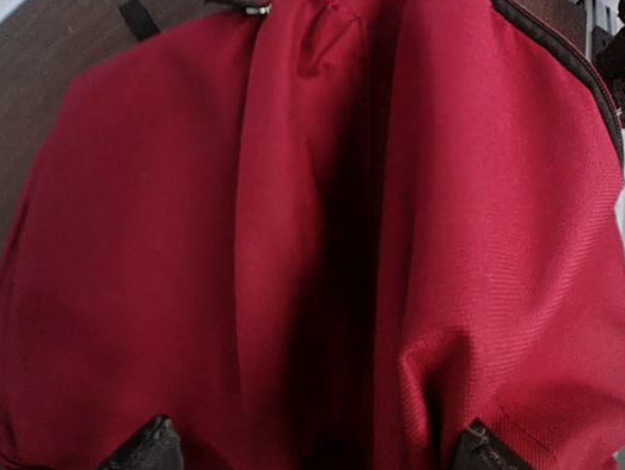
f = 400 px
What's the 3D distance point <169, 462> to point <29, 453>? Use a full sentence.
Measured point to point, point <169, 462> and point <29, 453> are 13.7 cm apart.

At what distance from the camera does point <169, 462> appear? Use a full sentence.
The camera is separated from point <169, 462> by 8.3 cm.

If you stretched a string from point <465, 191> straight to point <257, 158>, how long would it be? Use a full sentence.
The distance from point <465, 191> to point <257, 158> is 7.9 cm.

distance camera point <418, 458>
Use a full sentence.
The estimated depth of point <418, 458> from the camera is 8.2 cm.

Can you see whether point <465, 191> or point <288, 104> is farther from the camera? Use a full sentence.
Comparing point <288, 104> and point <465, 191>, the more distant object is point <288, 104>.

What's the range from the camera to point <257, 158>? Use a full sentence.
The range from the camera to point <257, 158> is 14.6 cm.

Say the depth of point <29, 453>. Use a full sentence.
From the viewpoint of this photo, point <29, 453> is 14.8 cm away.

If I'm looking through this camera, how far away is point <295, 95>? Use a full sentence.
The camera is separated from point <295, 95> by 15.5 cm.

